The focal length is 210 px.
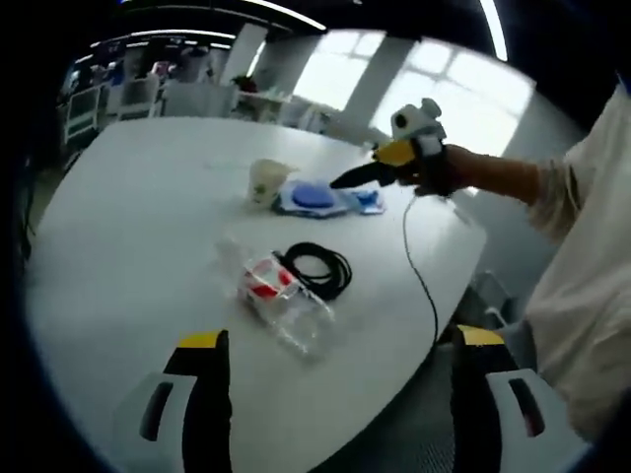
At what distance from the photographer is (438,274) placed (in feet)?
1.624

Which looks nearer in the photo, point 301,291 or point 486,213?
point 301,291

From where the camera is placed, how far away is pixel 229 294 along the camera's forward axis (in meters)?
0.228

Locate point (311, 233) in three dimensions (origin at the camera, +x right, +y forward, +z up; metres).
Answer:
(-0.045, 0.396, 0.019)

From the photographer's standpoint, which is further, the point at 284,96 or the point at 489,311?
the point at 284,96

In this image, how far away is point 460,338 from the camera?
0.085m

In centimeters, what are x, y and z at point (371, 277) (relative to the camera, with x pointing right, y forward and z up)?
(6.5, 37.3, -6.2)

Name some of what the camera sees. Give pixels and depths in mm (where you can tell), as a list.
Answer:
- cream paper cup [265, 181]: 342 mm
- coiled black cable [317, 268]
- white round-edged table [138, 227]

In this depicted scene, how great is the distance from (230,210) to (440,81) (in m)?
2.846

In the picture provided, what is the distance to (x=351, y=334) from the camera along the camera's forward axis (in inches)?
10.29

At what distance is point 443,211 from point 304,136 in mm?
893

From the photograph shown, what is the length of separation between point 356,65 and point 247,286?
12.306 feet

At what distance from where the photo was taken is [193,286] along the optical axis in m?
0.210

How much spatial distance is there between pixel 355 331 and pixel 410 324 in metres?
0.112

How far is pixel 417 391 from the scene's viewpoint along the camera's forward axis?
225 millimetres

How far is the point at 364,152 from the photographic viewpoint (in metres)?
1.383

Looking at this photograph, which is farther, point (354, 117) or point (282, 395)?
point (354, 117)

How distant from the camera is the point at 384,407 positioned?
0.190 metres
